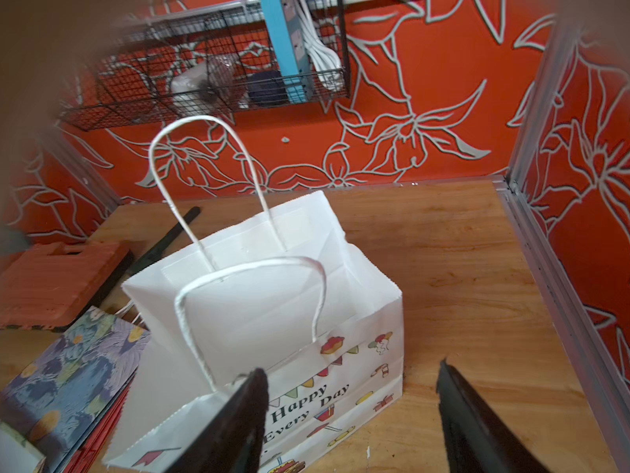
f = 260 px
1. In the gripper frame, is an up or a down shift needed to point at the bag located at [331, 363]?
Down
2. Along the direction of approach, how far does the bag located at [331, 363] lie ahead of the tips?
9.4cm
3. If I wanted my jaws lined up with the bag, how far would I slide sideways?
Left by 2.1cm
